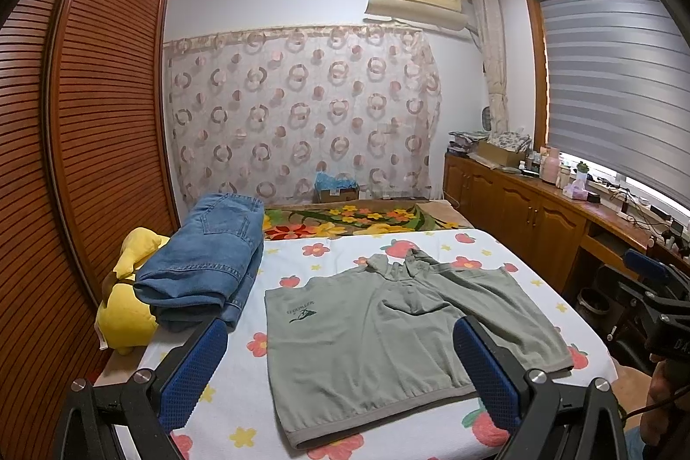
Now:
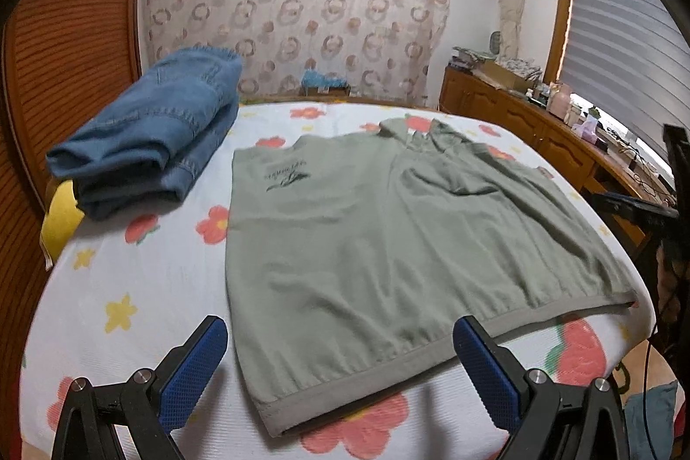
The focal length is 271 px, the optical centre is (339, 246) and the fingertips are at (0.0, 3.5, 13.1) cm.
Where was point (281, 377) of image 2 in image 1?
[298, 422]
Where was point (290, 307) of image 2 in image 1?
[304, 391]
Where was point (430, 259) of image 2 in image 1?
[386, 363]
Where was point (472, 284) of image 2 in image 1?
[410, 377]
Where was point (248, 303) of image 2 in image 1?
[282, 388]
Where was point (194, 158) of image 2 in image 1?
[239, 298]
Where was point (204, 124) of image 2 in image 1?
[243, 272]
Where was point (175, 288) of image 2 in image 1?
[239, 380]
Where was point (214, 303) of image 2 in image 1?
[263, 389]
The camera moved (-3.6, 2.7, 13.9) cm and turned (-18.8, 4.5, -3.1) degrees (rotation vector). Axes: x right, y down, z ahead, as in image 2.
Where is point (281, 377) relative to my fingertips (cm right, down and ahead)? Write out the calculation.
In image 1: (298, 422)
Lens distortion: too large to triangulate
Depth ~ 10.5 cm
Right of the camera ~ -2.5 cm
Down from the camera ~ 5.6 cm
Offset = (right, down, depth) - fingertips = (-2.5, 5.6, 10.5) - (0.0, 3.5, 13.1) = (-2.5, 2.1, -2.6) cm
Between the fingers? maybe
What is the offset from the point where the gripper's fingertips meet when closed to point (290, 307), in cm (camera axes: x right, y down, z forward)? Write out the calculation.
In image 1: (304, 391)
Lens distortion: too large to triangulate
Depth ~ 14.0 cm
Right of the camera ~ -2.6 cm
Down from the camera ~ 3.3 cm
Offset = (right, down, depth) - fingertips = (-2.6, 3.3, 14.0) - (0.0, 3.5, 13.1) = (-2.6, -0.2, 0.9) cm
Between the fingers? maybe
